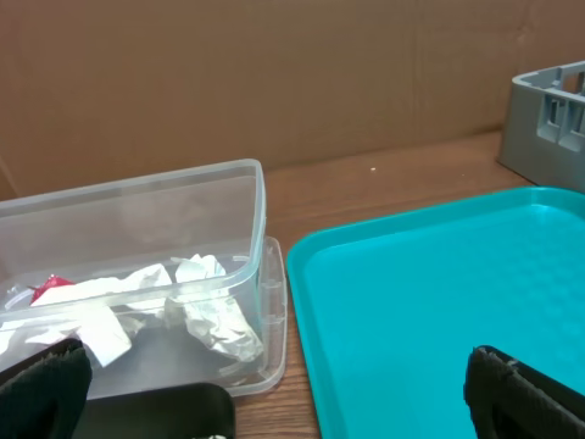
Relative to the camera, pixel [433, 199] sits at a depth of 47 centimetres.
Of pixel [176, 381] and pixel [123, 315], the lower depth value goes to pixel [123, 315].
Along the camera's viewing axis, pixel [113, 212] is 41 centimetres out.
The range from the camera to pixel [31, 140] is 57 centimetres.
The camera is separated from pixel [430, 48] by 55 centimetres.
Measured from the camera, pixel [332, 176] is 56 centimetres away.
